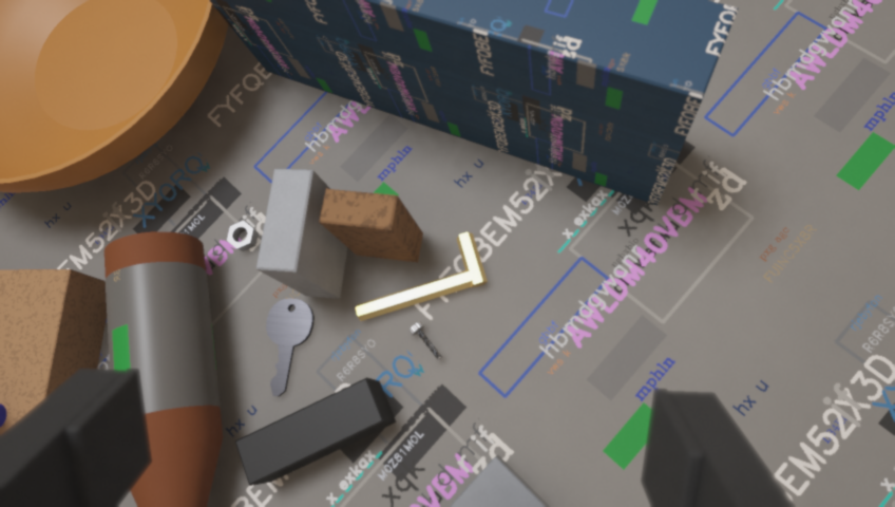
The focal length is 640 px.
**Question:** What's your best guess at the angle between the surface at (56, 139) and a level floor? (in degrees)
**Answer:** Approximately 22°

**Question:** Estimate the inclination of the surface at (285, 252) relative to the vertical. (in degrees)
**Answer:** Approximately 90°

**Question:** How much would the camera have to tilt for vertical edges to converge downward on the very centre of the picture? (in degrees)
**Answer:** Approximately 18°

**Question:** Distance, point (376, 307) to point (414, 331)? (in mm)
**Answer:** Approximately 22 millimeters

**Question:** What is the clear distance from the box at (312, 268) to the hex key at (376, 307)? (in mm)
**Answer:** Approximately 11 millimeters

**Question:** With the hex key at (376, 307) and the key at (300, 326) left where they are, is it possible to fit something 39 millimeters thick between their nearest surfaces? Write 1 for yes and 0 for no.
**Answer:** 0

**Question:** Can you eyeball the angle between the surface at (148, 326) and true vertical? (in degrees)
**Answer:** Approximately 72°

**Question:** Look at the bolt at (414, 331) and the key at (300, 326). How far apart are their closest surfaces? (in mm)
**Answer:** Approximately 49 millimeters

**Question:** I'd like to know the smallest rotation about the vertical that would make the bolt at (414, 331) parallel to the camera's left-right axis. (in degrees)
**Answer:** Approximately 52°

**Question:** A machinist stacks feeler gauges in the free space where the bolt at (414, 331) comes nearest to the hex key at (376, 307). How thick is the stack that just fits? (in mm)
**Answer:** Approximately 9 millimeters

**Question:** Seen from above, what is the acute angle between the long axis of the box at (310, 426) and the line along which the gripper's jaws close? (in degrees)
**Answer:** Approximately 27°

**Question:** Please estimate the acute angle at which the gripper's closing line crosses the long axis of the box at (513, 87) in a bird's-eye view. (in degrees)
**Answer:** Approximately 22°

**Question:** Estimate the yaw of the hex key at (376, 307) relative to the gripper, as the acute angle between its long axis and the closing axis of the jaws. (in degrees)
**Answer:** Approximately 18°

